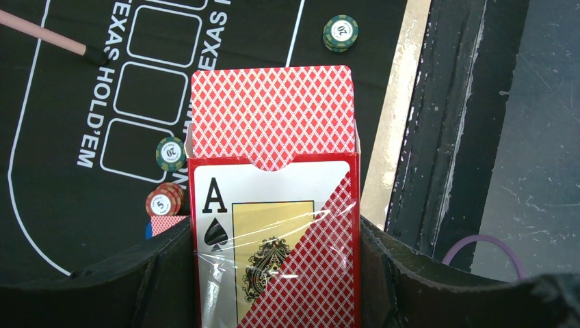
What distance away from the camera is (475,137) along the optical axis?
0.358 meters

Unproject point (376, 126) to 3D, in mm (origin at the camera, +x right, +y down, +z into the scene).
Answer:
(103, -50, 371)

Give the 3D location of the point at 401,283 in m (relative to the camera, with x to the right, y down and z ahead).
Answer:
(0.027, 0.029, 0.073)

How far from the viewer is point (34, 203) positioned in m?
0.396

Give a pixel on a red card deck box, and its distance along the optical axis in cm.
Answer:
(273,206), 10.8 cm

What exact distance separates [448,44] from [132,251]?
40.9cm

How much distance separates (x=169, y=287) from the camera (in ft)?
0.292

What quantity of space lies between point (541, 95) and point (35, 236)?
2.226 ft

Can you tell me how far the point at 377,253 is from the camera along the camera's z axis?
93 millimetres

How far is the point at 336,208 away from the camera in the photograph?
4.26 inches

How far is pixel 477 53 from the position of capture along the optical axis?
36.0cm

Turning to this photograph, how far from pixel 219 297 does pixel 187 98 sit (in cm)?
33.0

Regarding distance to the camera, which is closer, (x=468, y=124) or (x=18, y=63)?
(x=468, y=124)

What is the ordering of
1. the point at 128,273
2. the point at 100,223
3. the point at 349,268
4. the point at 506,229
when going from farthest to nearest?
the point at 100,223, the point at 506,229, the point at 349,268, the point at 128,273

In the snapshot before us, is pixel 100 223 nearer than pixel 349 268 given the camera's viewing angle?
No

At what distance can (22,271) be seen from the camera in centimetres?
39.5

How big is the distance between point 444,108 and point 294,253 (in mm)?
332

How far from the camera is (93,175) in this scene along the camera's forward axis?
1.284 ft
